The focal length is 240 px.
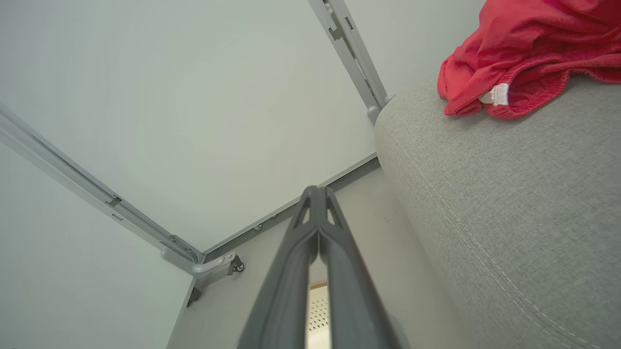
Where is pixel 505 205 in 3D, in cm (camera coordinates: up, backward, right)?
(-2.8, -20.9, 17.6)

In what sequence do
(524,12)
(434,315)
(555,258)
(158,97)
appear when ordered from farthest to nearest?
(158,97) → (434,315) → (524,12) → (555,258)

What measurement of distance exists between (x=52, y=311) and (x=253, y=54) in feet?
2.847

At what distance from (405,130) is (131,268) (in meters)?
0.934

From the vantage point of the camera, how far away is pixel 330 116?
0.792m

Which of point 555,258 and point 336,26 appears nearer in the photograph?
point 555,258

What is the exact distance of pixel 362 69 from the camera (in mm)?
722

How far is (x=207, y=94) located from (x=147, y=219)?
60.3 cm

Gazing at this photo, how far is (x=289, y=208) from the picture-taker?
3.497 feet

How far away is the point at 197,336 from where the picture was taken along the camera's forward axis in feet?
2.761

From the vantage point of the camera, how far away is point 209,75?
0.711m

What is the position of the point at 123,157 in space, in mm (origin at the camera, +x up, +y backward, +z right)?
(58, -828, -653)

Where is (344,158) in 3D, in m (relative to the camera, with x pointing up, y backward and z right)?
(0.055, -0.875, 0.131)

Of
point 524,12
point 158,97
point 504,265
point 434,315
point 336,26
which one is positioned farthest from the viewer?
point 158,97

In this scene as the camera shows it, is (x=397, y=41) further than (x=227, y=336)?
No

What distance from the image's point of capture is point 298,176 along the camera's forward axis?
0.905 metres

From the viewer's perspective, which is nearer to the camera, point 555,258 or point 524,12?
point 555,258

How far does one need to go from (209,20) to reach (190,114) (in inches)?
11.20

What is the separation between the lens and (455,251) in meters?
0.240

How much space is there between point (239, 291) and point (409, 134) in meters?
0.823

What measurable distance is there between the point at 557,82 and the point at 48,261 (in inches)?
42.52

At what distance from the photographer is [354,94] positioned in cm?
75.8

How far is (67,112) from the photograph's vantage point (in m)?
0.734
